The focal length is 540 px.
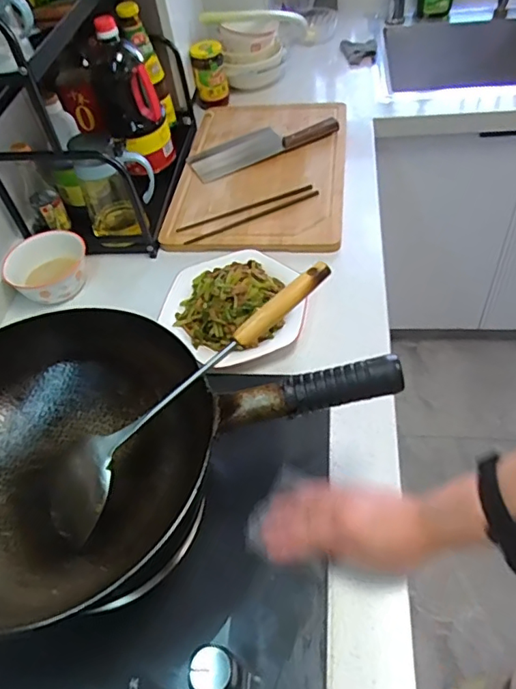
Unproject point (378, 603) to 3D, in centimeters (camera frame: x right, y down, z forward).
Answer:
(11.7, 25.0, 54.0)

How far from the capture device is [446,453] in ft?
4.80

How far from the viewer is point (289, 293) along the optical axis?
0.53 metres

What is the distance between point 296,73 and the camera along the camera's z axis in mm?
1305

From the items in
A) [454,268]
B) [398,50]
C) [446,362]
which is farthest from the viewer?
[446,362]

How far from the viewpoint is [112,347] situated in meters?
0.60

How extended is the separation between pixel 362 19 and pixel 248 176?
0.68 metres

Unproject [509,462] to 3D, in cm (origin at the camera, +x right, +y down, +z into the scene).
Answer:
(21.7, 10.1, 47.0)

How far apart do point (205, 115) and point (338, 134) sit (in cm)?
28.6

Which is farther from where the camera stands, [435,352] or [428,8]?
[435,352]

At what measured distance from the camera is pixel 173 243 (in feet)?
2.85

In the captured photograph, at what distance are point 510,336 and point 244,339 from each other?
1.29 m

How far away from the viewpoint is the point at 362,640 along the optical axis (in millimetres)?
523

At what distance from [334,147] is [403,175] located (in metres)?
0.27

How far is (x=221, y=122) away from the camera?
3.491 feet

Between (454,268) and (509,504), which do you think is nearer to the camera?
(509,504)

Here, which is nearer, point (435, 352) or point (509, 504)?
point (509, 504)

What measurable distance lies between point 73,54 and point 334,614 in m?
0.91

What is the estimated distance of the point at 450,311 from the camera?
1.54 m

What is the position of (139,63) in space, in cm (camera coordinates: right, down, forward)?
(-19.3, -45.7, 84.8)

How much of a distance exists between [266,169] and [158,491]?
2.086 feet

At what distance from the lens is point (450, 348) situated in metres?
1.63

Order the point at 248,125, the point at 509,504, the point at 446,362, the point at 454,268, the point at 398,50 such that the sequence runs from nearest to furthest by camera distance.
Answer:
1. the point at 509,504
2. the point at 248,125
3. the point at 398,50
4. the point at 454,268
5. the point at 446,362
